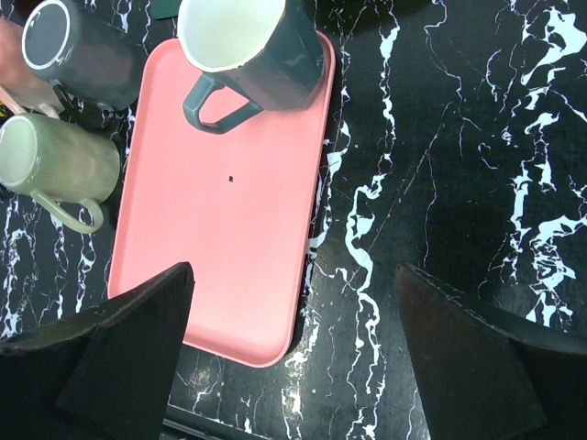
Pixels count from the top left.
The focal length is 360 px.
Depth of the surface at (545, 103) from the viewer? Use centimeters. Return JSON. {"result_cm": 25.7}
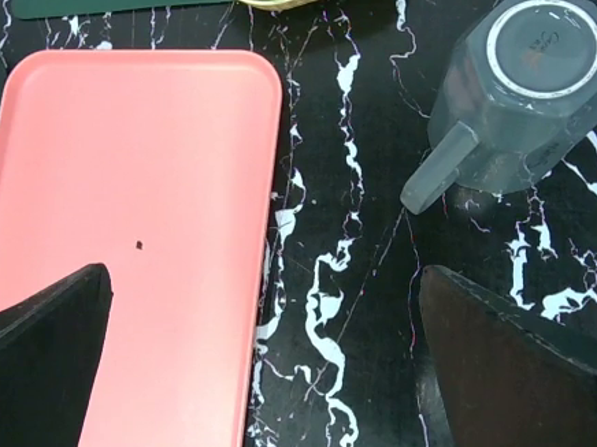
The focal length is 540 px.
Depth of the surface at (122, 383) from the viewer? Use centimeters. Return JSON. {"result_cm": 35.7}
